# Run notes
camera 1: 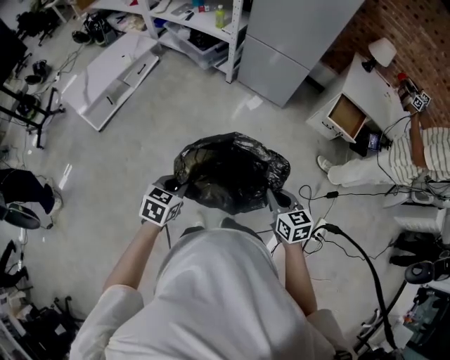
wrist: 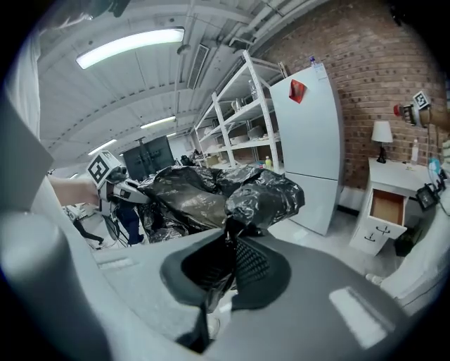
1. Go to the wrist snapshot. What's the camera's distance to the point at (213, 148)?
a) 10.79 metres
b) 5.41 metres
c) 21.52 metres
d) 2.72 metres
d
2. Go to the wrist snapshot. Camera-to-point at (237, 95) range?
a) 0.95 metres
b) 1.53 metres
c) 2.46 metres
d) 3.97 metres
b
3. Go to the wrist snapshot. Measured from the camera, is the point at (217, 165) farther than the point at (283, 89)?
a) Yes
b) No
a
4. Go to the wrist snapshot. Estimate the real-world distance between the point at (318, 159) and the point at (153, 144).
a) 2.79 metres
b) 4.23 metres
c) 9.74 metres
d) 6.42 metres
a
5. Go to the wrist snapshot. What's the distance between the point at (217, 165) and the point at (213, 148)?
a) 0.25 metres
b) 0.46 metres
b
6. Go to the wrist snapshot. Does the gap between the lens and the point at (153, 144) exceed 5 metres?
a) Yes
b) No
b
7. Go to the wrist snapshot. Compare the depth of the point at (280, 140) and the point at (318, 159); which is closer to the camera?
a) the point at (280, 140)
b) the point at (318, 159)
b
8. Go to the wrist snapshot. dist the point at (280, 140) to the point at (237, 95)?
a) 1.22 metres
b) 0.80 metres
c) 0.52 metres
a
